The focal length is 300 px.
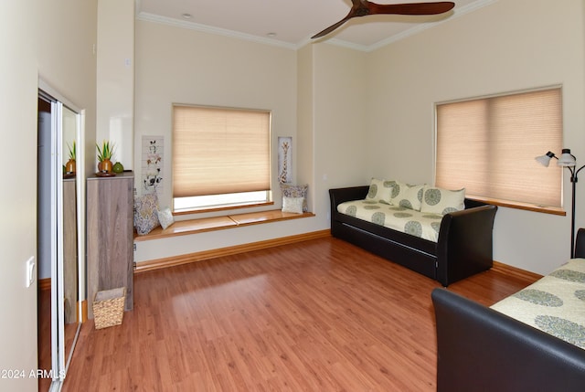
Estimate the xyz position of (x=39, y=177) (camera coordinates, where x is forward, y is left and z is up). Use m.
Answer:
(1.87, 1.55, 0.11)

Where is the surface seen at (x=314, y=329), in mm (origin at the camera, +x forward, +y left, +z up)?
(2629, -194, -1154)

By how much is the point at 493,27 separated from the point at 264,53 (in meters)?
3.26

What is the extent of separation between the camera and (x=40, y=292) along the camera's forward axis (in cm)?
176

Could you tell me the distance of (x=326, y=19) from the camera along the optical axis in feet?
14.3

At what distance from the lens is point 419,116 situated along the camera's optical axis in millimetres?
4797

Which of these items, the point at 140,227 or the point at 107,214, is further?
the point at 140,227

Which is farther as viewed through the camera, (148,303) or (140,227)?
(140,227)

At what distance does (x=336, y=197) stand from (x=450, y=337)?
12.4 feet

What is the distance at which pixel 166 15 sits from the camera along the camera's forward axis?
416 centimetres

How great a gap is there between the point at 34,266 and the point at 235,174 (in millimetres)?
3599

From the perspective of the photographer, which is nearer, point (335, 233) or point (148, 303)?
point (148, 303)

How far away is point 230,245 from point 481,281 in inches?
130

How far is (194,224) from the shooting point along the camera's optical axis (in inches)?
175

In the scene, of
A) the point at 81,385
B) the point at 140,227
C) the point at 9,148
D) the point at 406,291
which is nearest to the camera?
the point at 9,148

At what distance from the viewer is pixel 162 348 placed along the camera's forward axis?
2.37 m

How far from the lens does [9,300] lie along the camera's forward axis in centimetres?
119

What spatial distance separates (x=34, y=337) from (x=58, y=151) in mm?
1191

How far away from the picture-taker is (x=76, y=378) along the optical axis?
2.04 metres

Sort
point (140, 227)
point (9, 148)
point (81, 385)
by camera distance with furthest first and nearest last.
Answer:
point (140, 227)
point (81, 385)
point (9, 148)

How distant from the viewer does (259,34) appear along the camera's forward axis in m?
4.86

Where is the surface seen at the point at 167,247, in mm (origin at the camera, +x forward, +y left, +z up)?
(4066, 1669, -685)

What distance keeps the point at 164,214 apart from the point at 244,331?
7.44ft
